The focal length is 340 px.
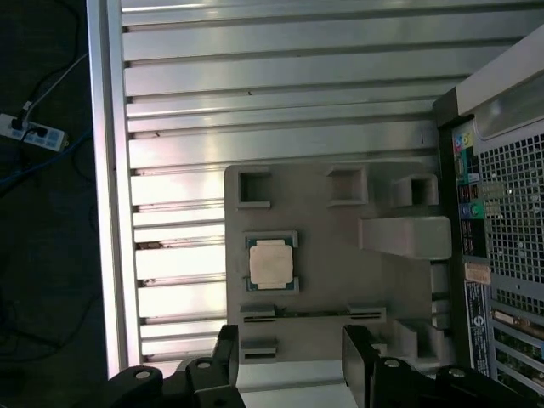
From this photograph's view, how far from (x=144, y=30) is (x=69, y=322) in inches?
44.34

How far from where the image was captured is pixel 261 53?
1.215 ft

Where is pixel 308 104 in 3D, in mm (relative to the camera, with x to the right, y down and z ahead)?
(41, -114, 369)

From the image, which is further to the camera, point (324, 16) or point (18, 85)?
point (18, 85)

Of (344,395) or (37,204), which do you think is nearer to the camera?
(344,395)

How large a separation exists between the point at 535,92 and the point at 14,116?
1458 mm

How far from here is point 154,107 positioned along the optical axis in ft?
1.199

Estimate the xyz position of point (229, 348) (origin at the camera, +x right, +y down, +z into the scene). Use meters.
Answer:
(-0.016, 0.053, 0.128)

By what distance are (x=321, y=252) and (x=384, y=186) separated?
98 millimetres

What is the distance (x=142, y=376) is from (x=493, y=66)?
1.032 ft

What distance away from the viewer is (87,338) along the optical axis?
115.1cm

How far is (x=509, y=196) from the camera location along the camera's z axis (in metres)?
0.276

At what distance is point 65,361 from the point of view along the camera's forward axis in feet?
3.771

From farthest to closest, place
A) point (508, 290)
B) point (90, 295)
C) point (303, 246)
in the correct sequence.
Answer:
point (90, 295), point (303, 246), point (508, 290)

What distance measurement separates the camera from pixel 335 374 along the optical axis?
35.8cm

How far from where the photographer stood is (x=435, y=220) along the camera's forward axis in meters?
0.220

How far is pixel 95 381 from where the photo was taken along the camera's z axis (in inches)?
45.28

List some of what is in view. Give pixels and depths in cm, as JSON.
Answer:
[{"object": "tray", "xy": [340, 280], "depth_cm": 35.5}]
